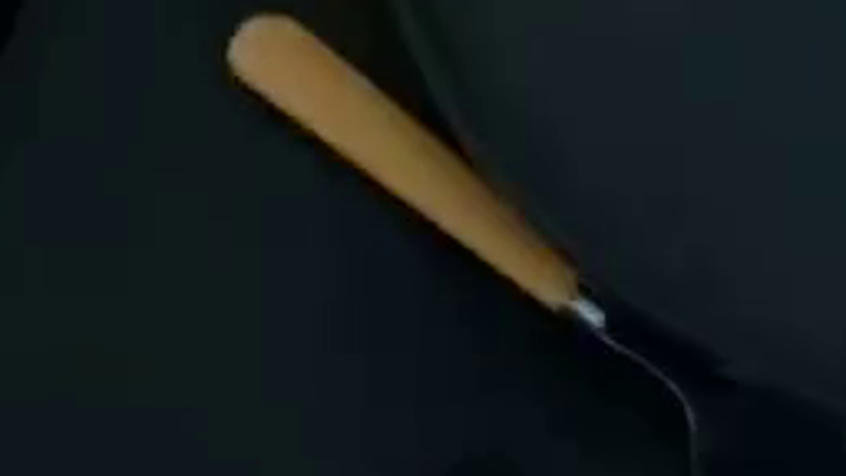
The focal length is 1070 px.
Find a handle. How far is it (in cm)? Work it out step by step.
Pixel: (282, 61)
Edge pixels: (239, 28), (577, 288)
Span in pixels = √((577 − 239)² + (288 − 28)²) = 426 px
Actual span ≈ 9.4 cm
Depth = focal length × actual span / span in pixels = 1070 × 9.4 / 426 = 23.6 cm
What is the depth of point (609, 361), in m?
0.225
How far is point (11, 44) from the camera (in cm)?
23.2
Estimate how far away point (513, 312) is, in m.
0.226
